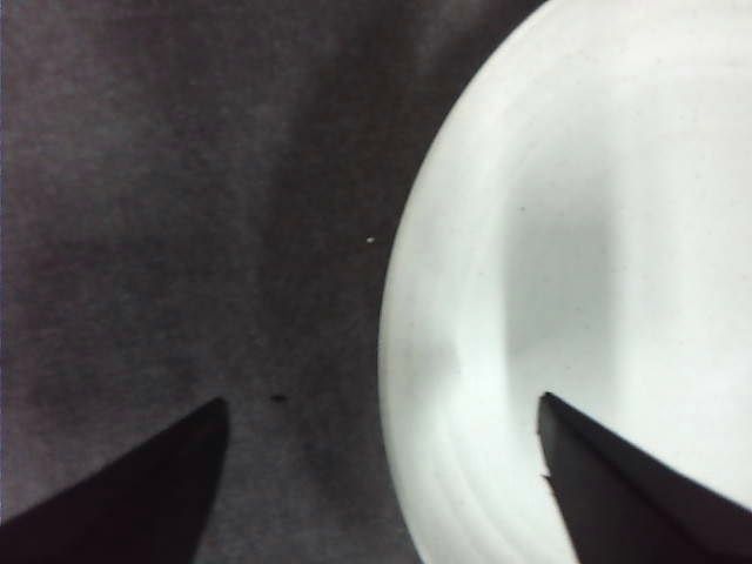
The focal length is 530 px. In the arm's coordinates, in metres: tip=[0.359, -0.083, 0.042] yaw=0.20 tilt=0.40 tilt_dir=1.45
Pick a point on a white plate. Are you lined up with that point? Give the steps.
White plate: at (611, 236)
Going straight down, the gripper lands at: (389, 411)
Offset right in the image ≈ 0.065 m
Offset up in the image ≈ 0.042 m
Image right, in the arm's axes = (cos(yaw), sin(yaw)) = (cos(0.20), sin(0.20)) = (0.980, 0.199)
Image up, in the arm's axes = (-sin(yaw), cos(yaw)) = (-0.199, 0.980)
Move = offset right · image right + offset up · image up = 0.065 · (0.980, 0.199) + 0.042 · (-0.199, 0.980) = (0.055, 0.054) m
Goal = tip + move = (0.359, -0.083) + (0.055, 0.054) = (0.414, -0.029) m
Distance to move = √(0.055² + 0.054²) = 0.077 m
Lined up (within 0.02 m)? 0.077 ≥ 0.02, so no
